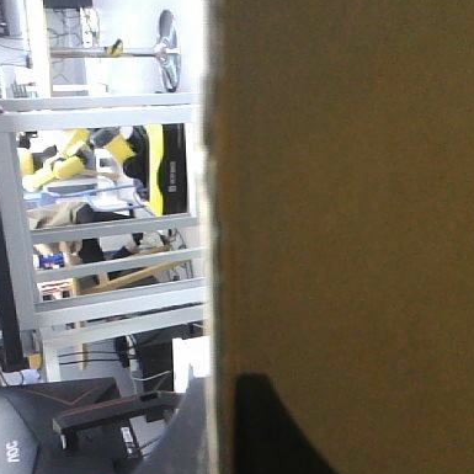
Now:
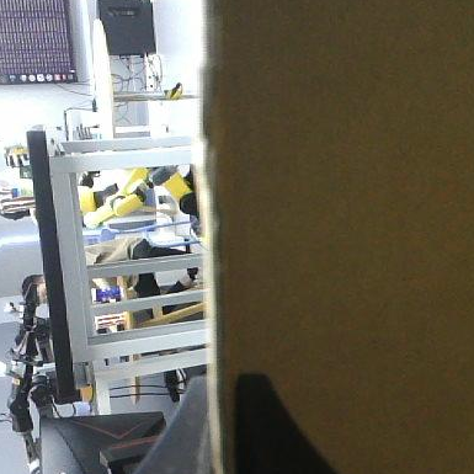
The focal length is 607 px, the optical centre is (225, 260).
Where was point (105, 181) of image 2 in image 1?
[44, 142]
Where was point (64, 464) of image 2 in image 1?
[15, 433]
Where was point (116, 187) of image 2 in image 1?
[55, 149]
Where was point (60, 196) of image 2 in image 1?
[0, 157]
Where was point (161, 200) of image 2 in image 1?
[103, 162]
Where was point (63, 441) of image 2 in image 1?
[13, 410]
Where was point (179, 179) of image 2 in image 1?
[121, 141]
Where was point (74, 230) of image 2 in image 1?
[15, 194]
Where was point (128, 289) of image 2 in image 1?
[72, 255]
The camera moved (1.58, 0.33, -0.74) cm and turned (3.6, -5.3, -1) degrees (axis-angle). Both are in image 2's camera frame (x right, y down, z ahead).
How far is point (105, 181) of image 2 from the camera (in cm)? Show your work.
Same point in image 1: (44, 142)
Lens distortion: small
With the camera's turn undone = (44, 142) rotated by (-3.6, 5.3, 1) degrees = (107, 181)
Parallax in x = 107 - 105 = 2 px, too small to triangulate
Estimated depth ~ 350.1 cm
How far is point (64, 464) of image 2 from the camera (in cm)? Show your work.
Same point in image 1: (15, 433)
Lens distortion: small
With the camera's turn undone = (15, 433) rotated by (-3.6, 5.3, 1) degrees = (69, 466)
Parallax in x = 69 - 64 = 5 px, too small to triangulate
Estimated depth ~ 134.4 cm
